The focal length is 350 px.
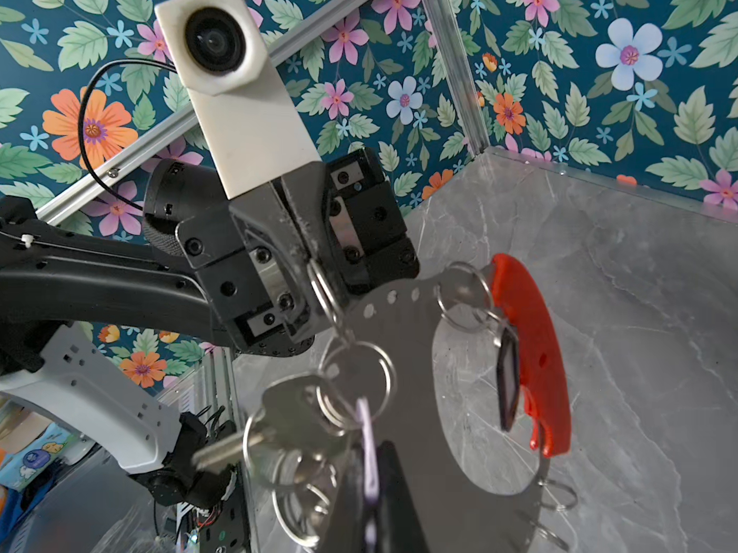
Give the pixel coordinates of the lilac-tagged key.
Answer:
(287,429)

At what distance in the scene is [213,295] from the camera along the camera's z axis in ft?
0.542

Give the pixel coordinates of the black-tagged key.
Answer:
(507, 385)

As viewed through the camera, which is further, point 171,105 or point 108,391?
point 171,105

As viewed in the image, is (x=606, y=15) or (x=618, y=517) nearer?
(x=618, y=517)

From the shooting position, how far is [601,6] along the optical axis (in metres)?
0.448

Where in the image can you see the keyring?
(359, 383)

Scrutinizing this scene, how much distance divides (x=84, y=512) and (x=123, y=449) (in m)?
0.405

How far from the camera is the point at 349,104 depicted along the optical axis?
70.5 cm

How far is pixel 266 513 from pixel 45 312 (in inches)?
14.59

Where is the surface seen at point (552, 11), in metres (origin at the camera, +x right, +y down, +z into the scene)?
(0.271, -0.368, 0.504)

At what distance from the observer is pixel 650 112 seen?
0.479 m

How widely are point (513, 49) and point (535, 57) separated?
0.154 ft

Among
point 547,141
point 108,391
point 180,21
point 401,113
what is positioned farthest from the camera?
point 401,113

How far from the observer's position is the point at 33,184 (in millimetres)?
552

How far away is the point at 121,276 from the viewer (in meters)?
0.255

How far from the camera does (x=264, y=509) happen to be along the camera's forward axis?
497 millimetres

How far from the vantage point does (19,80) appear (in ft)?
1.632

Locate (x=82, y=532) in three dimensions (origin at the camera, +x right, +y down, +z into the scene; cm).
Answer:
(-49.1, 40.8, 62.8)

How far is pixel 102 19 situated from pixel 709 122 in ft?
2.749
